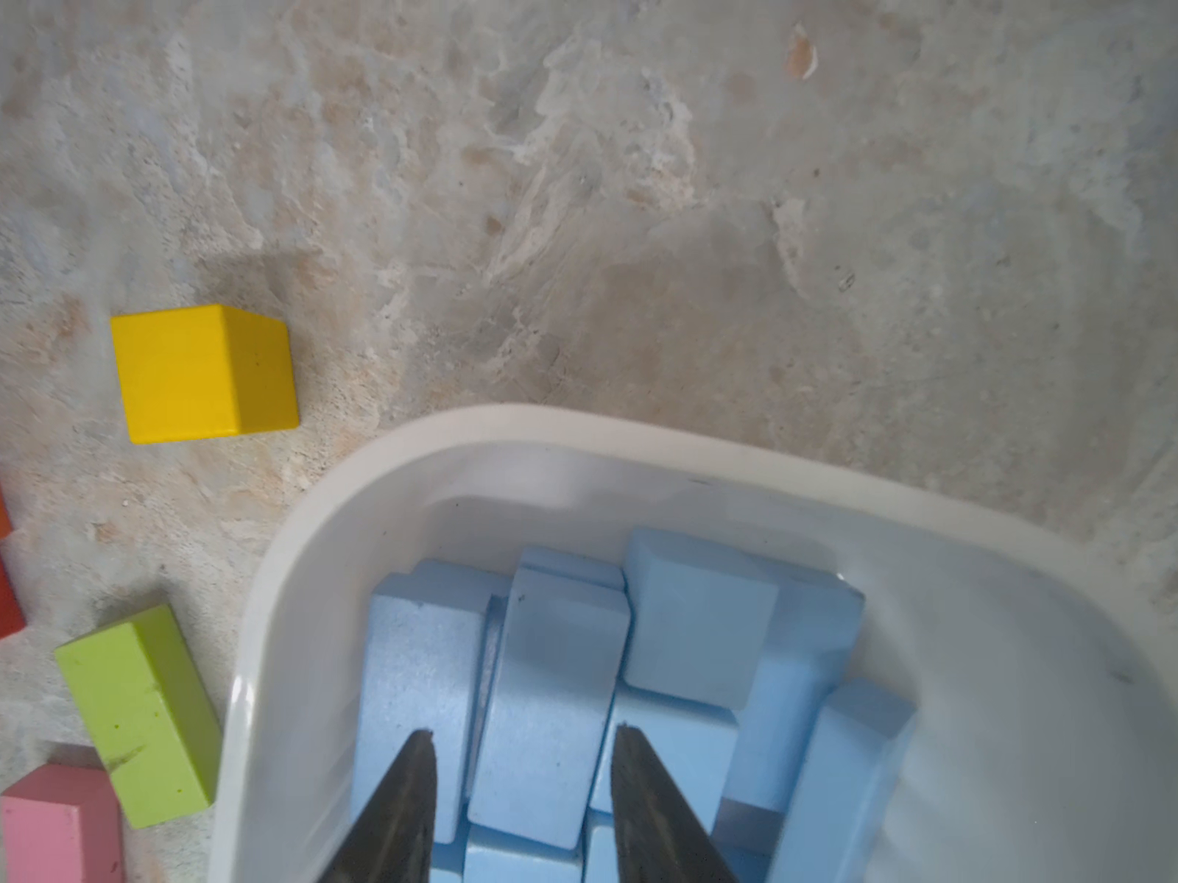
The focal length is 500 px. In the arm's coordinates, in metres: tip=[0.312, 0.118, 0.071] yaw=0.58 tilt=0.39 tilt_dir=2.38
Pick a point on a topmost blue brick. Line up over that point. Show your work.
Topmost blue brick: at (548, 674)
Where the gripper would land: (538, 675)
Error right in the image ≈ 0.002 m
Error up in the image ≈ 0.000 m
Image right, in the arm's axes = (cos(yaw), sin(yaw)) = (cos(0.58), sin(0.58)) = (0.836, 0.548)
Image up, in the arm's axes = (-sin(yaw), cos(yaw)) = (-0.548, 0.836)
Move = error right × image right + error up × image up = 0.002 × (0.836, 0.548) + 0.000 × (-0.548, 0.836) = (0.002, 0.001) m
New position = tip + move = (0.312, 0.118) + (0.002, 0.001) = (0.314, 0.119) m
Length of the move = √(0.002² + 0.001²) = 0.002 m
Lined up to begin with (within 0.02 m)? 0.002 < 0.02, so yes
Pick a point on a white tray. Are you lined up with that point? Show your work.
White tray: at (313, 534)
Where the gripper would land: (538, 675)
Error right in the image ≈ -0.037 m
Error up in the image ≈ 0.040 m
Image right, in the arm's axes = (cos(yaw), sin(yaw)) = (cos(0.58), sin(0.58)) = (0.836, 0.548)
Image up, in the arm's axes = (-sin(yaw), cos(yaw)) = (-0.548, 0.836)
Move = error right × image right + error up × image up = -0.037 × (0.836, 0.548) + 0.040 × (-0.548, 0.836) = (-0.053, 0.013) m
New position = tip + move = (0.312, 0.118) + (-0.053, 0.013) = (0.259, 0.131) m
Length of the move = √((-0.053)² + 0.013²) = 0.055 m
Lined up (within 0.02 m)? 0.055 ≥ 0.02, so no
